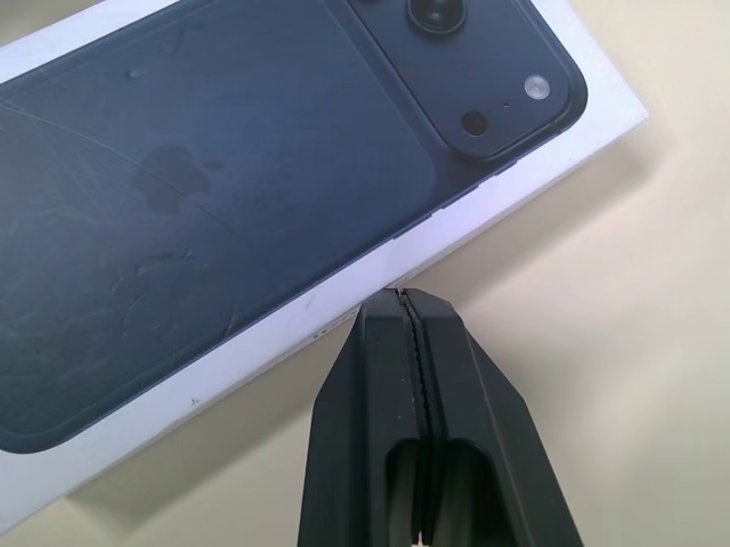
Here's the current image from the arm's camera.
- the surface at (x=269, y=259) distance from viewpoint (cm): 9
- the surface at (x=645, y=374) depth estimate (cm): 12
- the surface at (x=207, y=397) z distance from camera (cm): 9
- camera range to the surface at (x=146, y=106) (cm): 10
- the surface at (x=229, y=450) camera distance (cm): 11
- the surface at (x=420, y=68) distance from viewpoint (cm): 10
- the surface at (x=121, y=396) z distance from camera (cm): 9
